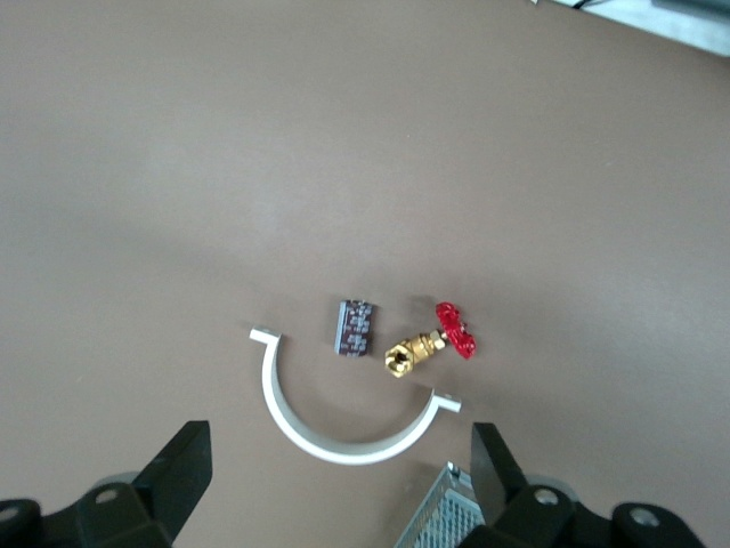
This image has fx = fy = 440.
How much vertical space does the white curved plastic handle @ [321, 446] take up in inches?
About 0.9 in.

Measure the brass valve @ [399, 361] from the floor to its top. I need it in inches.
About 1.8 in.

